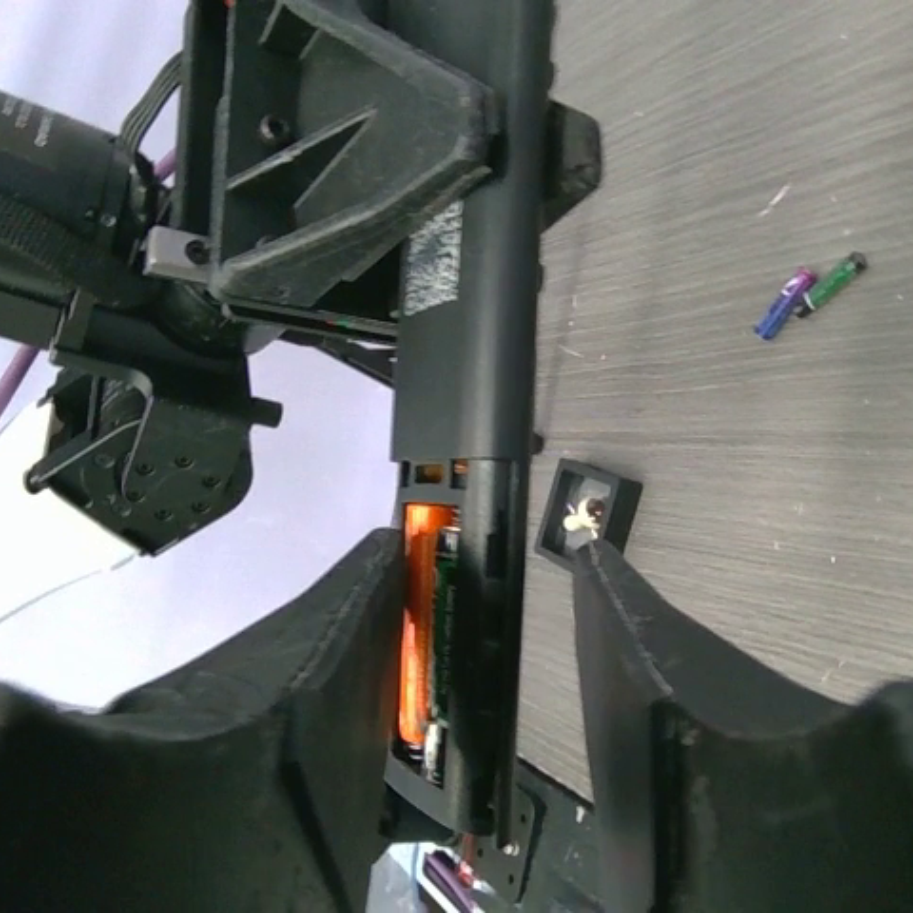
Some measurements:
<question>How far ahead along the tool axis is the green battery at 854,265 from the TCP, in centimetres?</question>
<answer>25.8 centimetres.</answer>
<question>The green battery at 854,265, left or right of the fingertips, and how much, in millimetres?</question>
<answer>Approximately 179 millimetres to the right.</answer>
